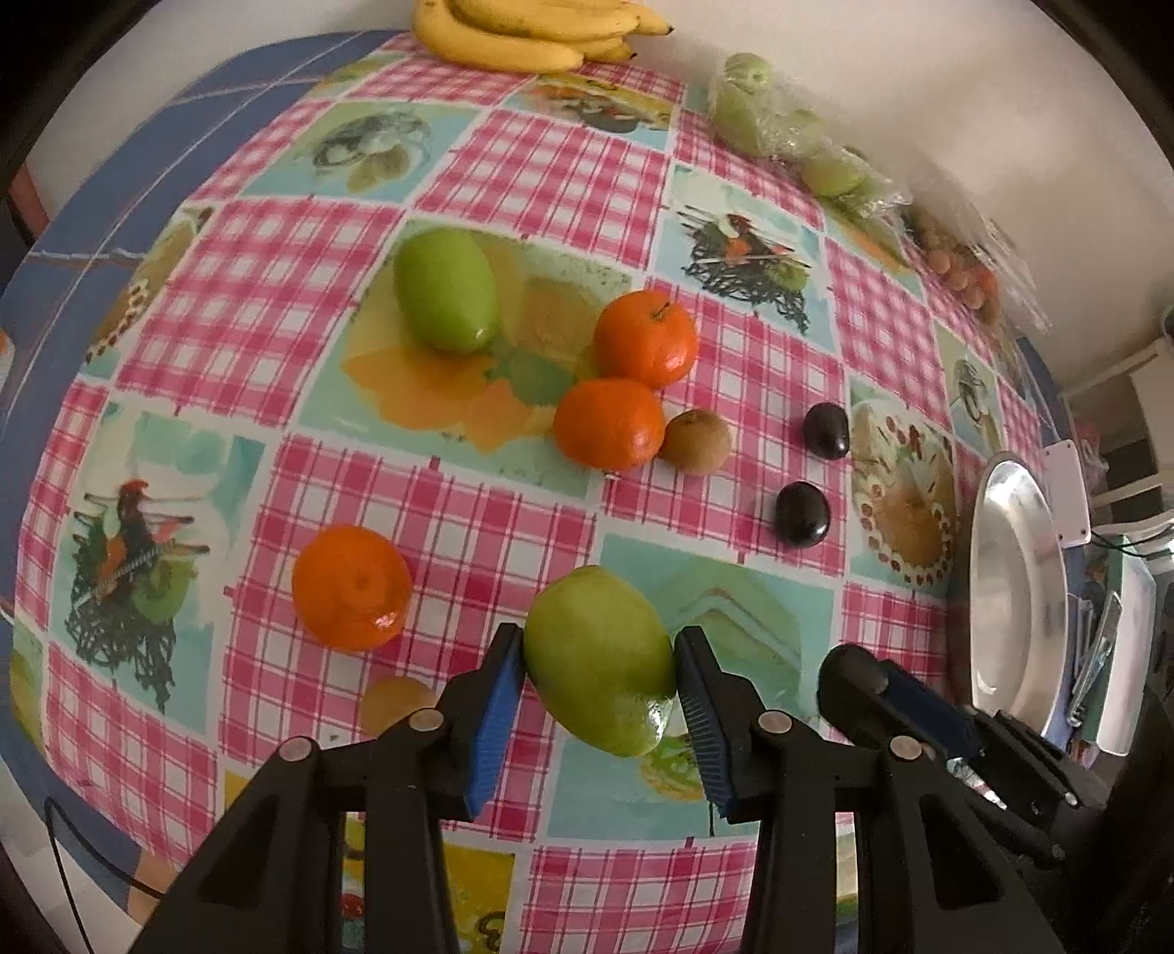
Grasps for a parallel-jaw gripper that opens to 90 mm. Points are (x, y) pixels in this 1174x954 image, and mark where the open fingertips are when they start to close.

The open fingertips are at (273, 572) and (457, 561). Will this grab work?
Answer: Yes

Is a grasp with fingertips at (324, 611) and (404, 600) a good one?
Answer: No

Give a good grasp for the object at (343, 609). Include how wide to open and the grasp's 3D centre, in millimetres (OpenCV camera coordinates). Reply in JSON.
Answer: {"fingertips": [[349, 681], [378, 501]], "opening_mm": 59, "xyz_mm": [-74, 24, 128]}

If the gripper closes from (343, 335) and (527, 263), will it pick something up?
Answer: Yes

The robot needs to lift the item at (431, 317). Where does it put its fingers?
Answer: [[372, 329], [517, 298]]

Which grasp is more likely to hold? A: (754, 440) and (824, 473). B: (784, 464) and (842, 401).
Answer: B

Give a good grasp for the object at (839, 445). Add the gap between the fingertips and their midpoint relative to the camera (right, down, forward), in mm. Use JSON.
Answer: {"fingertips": [[793, 391], [841, 482]], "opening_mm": 49, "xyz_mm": [107, -38, 194]}

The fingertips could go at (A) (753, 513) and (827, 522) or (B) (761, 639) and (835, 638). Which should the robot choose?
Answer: A

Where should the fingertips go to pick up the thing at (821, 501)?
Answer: [[762, 487], [820, 549]]

